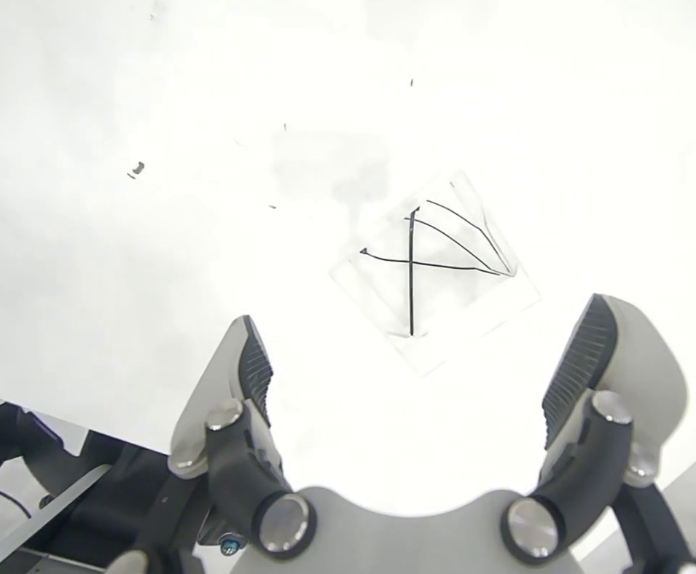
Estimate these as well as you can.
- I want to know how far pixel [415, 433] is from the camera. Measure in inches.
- The depth is 10.8 inches.
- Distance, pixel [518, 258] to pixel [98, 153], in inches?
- Just about 10.5 inches.
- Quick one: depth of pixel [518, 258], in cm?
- Pixel [518, 258] sits about 21.2 centimeters away.
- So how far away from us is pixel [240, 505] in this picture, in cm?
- Around 6.8 centimeters.
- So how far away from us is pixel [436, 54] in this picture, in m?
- Looks like 0.180 meters.
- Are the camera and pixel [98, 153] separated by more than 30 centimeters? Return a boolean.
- false
